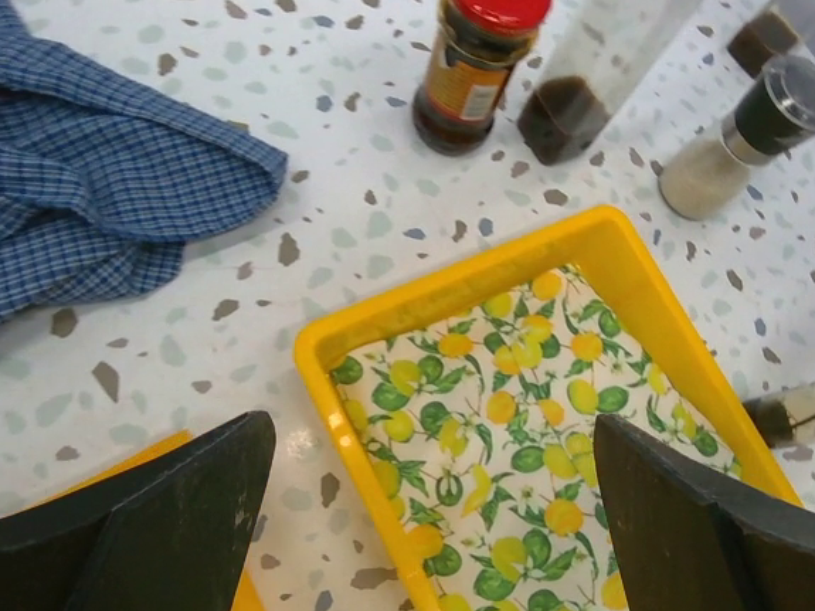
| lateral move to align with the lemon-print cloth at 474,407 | 0.016 m to the right |
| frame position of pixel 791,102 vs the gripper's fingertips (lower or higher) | higher |
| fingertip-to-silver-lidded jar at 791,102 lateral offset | 0.232 m to the right |
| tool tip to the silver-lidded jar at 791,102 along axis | 0.279 m |
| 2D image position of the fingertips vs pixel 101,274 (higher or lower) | lower |
